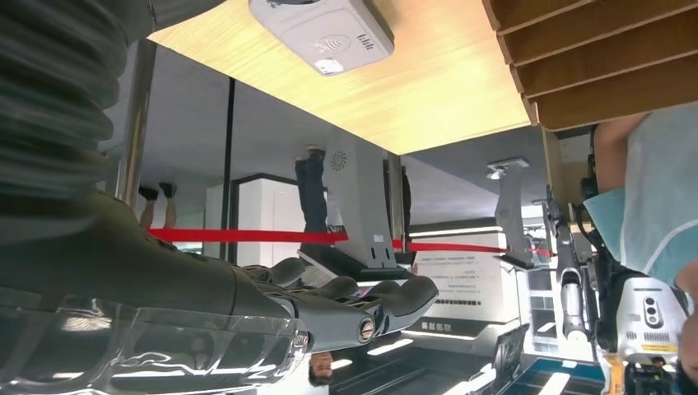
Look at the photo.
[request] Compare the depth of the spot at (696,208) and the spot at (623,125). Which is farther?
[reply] spot at (623,125)
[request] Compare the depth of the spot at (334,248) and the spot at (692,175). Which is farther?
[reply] spot at (334,248)
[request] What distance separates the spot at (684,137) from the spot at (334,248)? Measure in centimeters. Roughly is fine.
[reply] 112
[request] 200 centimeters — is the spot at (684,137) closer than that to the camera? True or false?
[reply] true
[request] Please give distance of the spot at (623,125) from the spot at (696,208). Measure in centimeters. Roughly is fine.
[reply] 22
